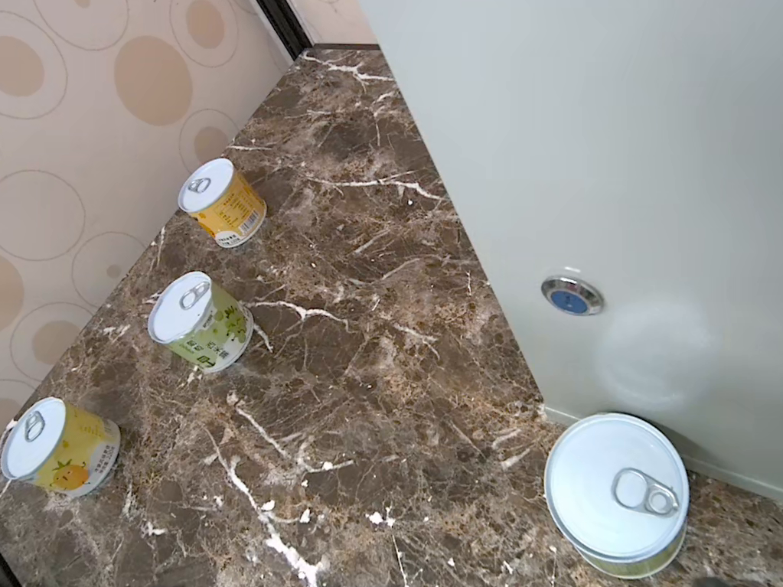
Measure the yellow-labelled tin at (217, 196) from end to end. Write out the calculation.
Real size ≈ 9.8 cm
Opposite edges: (193, 172), (254, 234)
Size in pixels = √((254 - 193)² + (234 - 172)²) = 87 px
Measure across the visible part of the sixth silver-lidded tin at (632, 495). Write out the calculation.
Real size ≈ 7.3 cm
Opposite edges: (546, 495), (688, 495)
Size in pixels = 688 - 546 = 142 px
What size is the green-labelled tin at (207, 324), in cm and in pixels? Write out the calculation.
Real size ≈ 9.6 cm
Opposite edges: (161, 295), (245, 348)
Size in pixels = √((245 - 161)² + (348 - 295)²) = 99 px
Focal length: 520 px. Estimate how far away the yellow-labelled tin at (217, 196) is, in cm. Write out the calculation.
Depth = focal length × real size / size in pixels = 520 × 9.8 / 87 = 58.6 cm
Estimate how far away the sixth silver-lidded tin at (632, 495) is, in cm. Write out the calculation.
Depth = focal length × real size / size in pixels = 520 × 7.3 / 142 = 26.7 cm
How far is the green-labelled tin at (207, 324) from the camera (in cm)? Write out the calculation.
Depth = focal length × real size / size in pixels = 520 × 9.6 / 99 = 50.4 cm
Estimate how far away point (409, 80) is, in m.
0.157
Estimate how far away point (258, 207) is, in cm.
61.8
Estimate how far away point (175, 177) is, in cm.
76.0
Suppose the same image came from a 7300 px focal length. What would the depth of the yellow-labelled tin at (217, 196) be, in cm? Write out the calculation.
Depth = focal length × real size / size in pixels = 7300 × 9.8 / 87 = 822.3 cm
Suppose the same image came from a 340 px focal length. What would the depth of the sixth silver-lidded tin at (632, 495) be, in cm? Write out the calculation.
Depth = focal length × real size / size in pixels = 340 × 7.3 / 142 = 17.5 cm
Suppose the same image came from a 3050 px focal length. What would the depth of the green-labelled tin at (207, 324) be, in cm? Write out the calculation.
Depth = focal length × real size / size in pixels = 3050 × 9.6 / 99 = 295.8 cm
